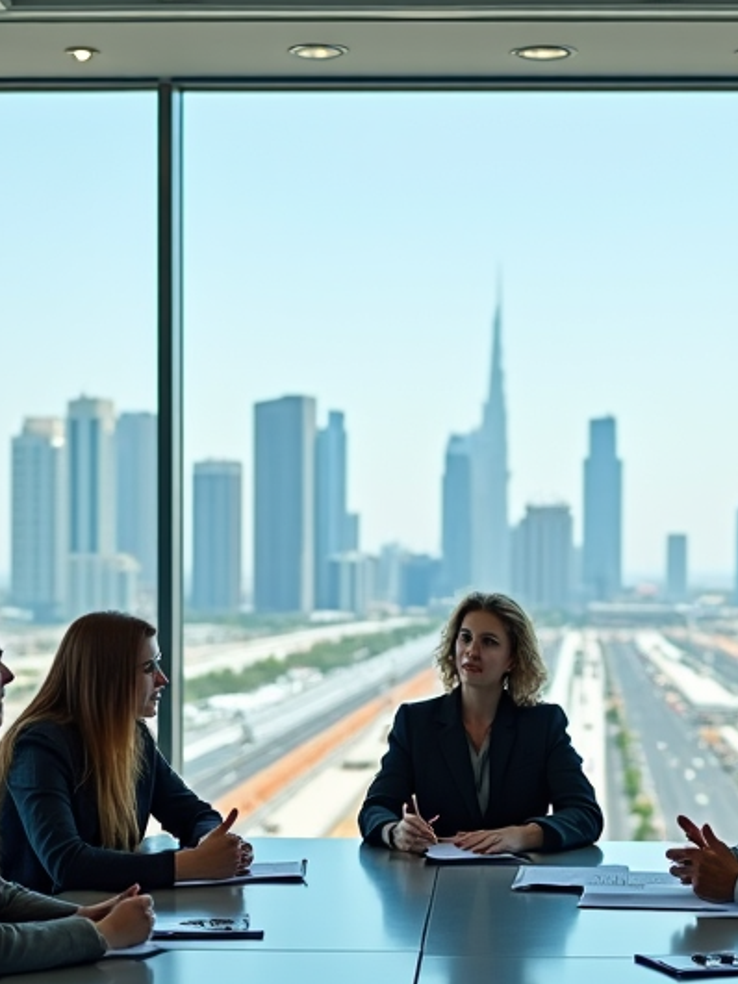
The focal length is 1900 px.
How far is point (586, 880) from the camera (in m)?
4.344
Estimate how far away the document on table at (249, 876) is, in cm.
441.0
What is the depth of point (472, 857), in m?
4.715
